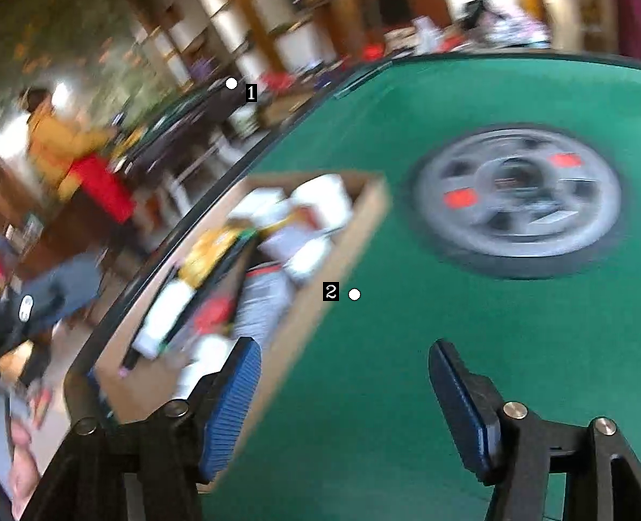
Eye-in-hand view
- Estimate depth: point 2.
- The distance between the lens and point 2 is 0.25 m.
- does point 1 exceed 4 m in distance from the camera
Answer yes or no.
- no
